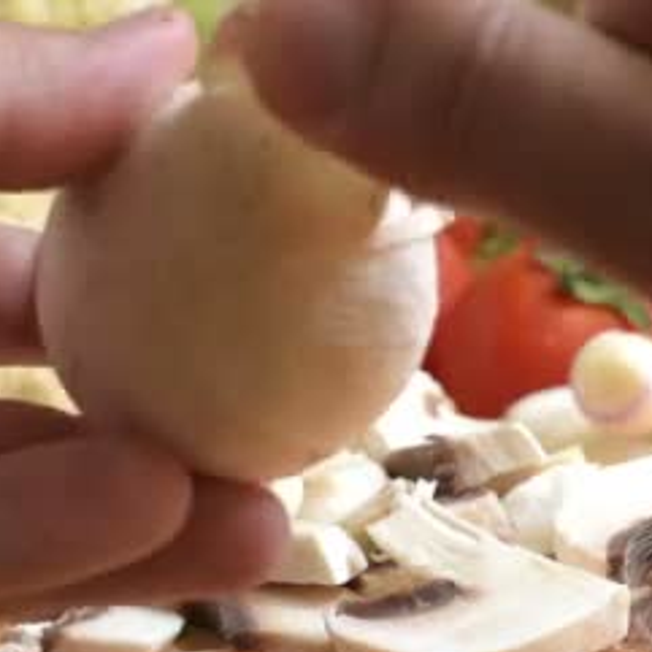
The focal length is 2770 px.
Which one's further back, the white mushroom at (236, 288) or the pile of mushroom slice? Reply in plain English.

Out of the white mushroom at (236, 288) and the pile of mushroom slice, the one further from the camera is the pile of mushroom slice.

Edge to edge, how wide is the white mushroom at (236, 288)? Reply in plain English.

To fit around the white mushroom at (236, 288), the fingers should spread 5.0 cm.

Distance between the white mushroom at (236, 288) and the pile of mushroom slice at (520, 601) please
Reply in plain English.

The direct distance between the white mushroom at (236, 288) and the pile of mushroom slice at (520, 601) works out to 11.7 cm.

